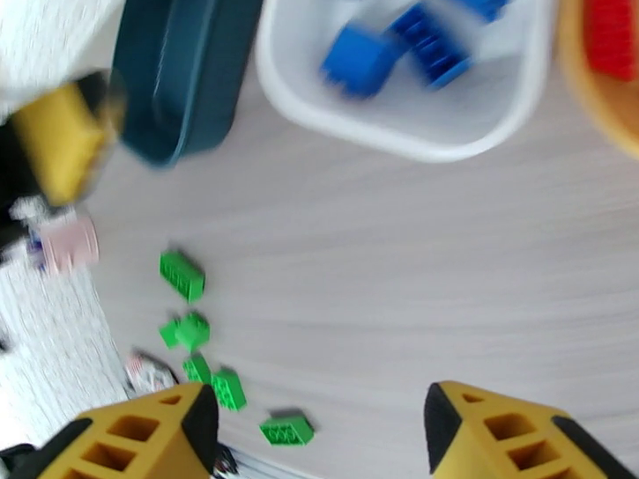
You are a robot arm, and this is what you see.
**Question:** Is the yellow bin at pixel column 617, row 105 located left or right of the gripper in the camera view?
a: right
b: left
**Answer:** a

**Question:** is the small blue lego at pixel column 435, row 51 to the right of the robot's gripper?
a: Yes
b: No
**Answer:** a

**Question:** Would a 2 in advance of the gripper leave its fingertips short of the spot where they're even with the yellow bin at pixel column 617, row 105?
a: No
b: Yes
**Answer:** b

